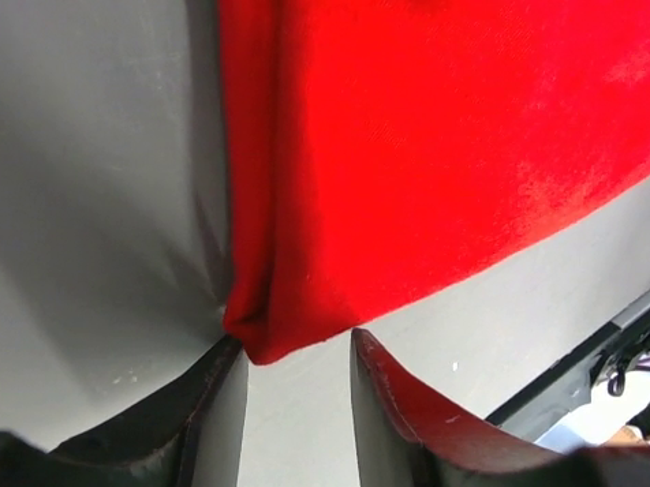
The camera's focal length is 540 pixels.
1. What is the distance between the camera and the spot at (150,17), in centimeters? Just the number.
8.5
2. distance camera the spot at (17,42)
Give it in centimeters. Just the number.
7.5
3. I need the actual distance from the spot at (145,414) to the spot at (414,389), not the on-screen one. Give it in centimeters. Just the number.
4.8
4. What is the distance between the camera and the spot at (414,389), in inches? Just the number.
3.9
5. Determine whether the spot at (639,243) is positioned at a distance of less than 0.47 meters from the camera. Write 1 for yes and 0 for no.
1
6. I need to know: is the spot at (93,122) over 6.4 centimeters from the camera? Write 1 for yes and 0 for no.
1
